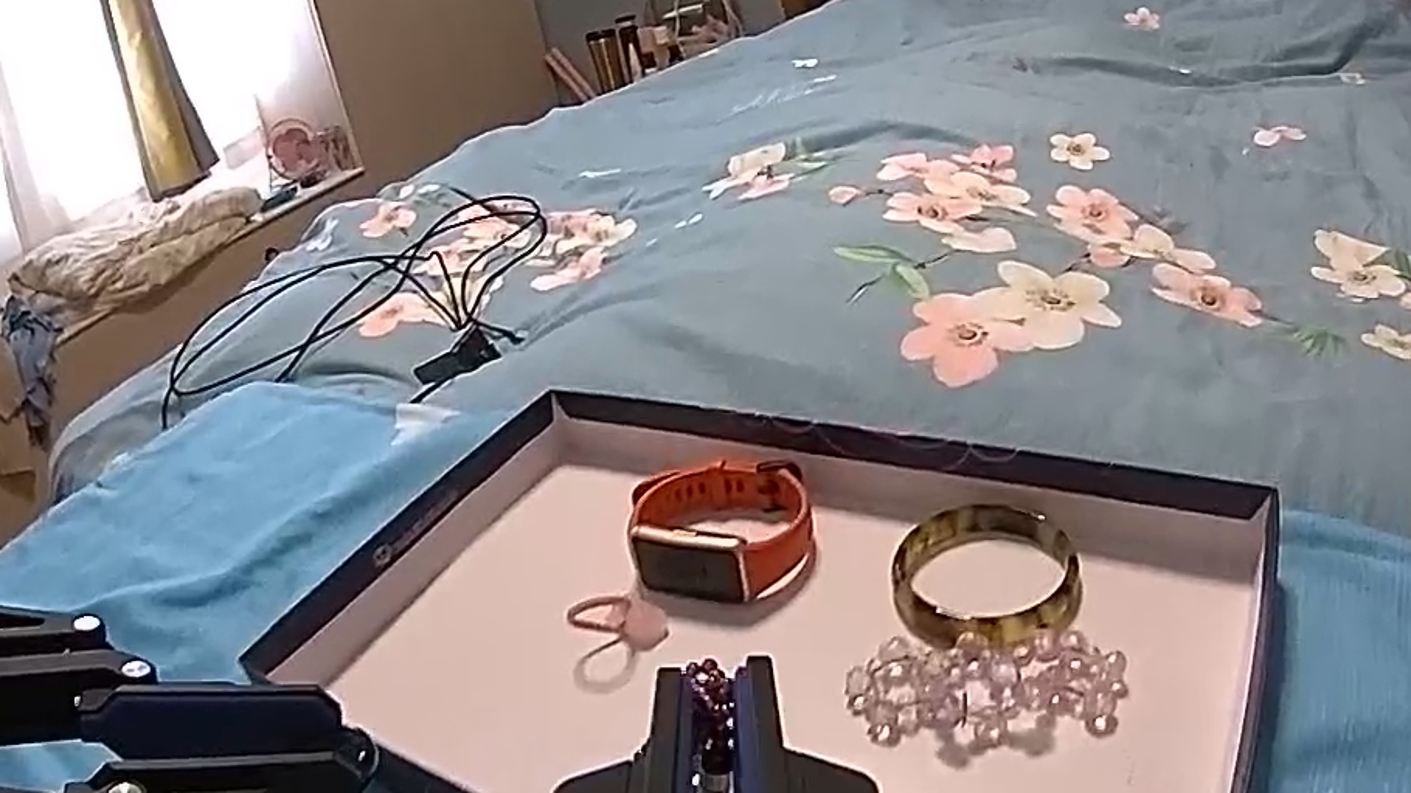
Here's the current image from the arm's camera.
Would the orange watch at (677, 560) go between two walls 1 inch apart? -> No.
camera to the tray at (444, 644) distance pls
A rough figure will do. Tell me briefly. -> Estimated at 13 inches.
